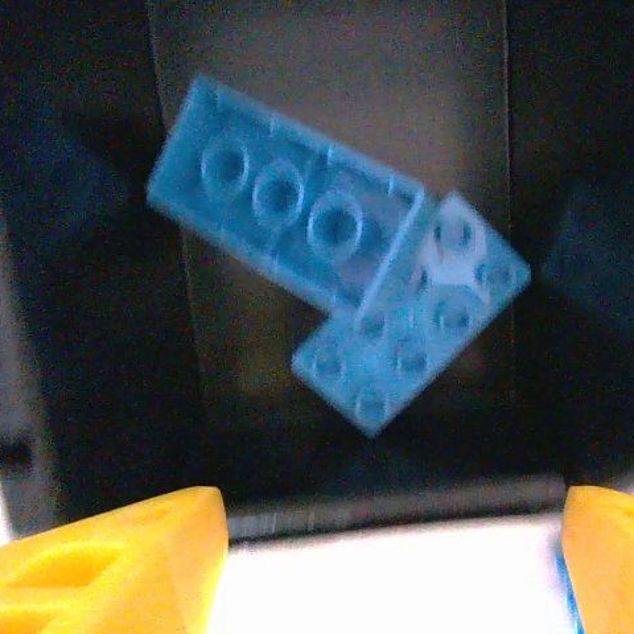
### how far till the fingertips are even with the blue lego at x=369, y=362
~55 mm

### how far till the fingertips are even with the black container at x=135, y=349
~39 mm

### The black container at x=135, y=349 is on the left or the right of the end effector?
left

